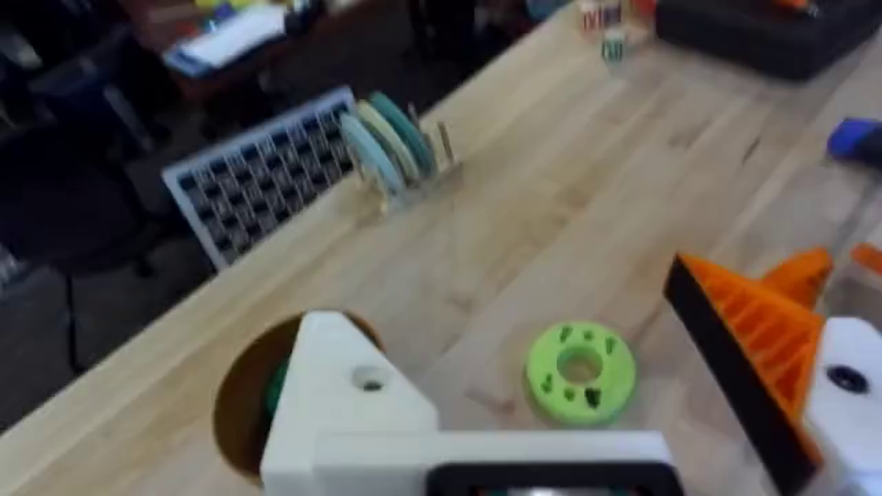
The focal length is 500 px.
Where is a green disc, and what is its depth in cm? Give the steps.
Location: (583, 401)
Edge pixels: (525, 374), (636, 374)
Span in the image = 636 - 525 = 111 px
Actual span ~ 8.9 cm
Depth = focal length * actual span / span in the image = 500 * 8.9 / 111 = 40.1 cm
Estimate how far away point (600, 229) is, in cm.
55.2
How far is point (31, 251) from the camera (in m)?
1.42
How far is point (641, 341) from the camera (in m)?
0.45
